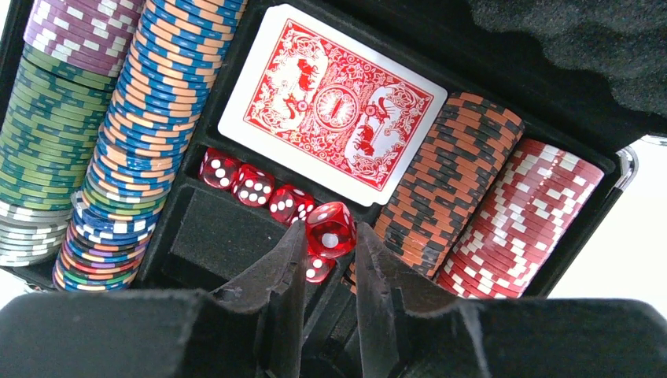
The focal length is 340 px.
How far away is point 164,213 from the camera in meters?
0.184

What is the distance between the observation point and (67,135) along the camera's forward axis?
16.1 centimetres

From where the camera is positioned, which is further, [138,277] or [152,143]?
[138,277]

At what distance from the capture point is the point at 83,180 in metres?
0.169

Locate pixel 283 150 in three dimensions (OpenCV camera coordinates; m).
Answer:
(-0.026, -0.019, 0.169)

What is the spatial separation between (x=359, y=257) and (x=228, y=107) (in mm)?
99

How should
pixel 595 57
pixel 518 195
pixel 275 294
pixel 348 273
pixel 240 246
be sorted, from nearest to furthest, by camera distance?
pixel 275 294, pixel 595 57, pixel 518 195, pixel 348 273, pixel 240 246

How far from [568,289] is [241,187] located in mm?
207

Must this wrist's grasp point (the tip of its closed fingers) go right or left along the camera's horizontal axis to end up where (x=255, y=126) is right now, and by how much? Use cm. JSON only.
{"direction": "left", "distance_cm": 3.8}

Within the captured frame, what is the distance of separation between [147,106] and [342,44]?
0.093 m

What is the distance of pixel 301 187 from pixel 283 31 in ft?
0.253

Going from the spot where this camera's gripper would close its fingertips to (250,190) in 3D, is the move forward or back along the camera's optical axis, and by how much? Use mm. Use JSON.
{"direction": "forward", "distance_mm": 27}

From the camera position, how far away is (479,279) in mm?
163

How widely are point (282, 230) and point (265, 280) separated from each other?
119 mm

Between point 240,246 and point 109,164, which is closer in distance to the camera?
point 109,164

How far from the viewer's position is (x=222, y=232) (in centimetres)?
20.4

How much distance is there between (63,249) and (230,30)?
0.141 m

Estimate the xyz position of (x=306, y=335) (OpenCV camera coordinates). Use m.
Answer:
(-0.017, 0.084, 0.195)

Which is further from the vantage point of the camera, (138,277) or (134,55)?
(138,277)

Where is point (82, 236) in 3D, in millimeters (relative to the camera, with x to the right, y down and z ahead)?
(-127, 24, 168)

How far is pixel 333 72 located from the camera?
6.26 inches

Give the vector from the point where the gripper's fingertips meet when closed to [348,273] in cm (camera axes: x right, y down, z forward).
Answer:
(0.8, 2.8, 3.1)

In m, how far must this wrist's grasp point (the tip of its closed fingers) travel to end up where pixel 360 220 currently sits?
0.034

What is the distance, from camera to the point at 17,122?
154 mm

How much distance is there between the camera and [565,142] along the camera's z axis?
0.151 metres

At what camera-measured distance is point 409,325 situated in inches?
1.96

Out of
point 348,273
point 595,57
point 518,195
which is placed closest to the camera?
point 595,57
